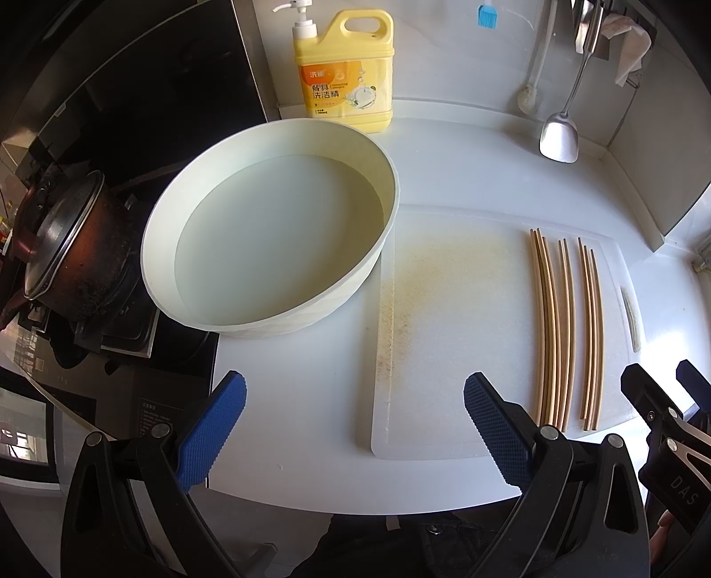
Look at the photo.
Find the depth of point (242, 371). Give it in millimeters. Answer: Roughly 252mm from the viewpoint.
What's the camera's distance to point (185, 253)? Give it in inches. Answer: Somewhere near 11.3in.
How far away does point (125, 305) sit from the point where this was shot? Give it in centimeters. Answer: 29.0cm from the camera.
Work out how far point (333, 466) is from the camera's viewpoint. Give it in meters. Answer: Roughly 0.210m.
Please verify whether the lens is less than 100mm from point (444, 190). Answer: No.
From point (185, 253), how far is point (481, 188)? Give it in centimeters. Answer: It comes to 40.3cm.
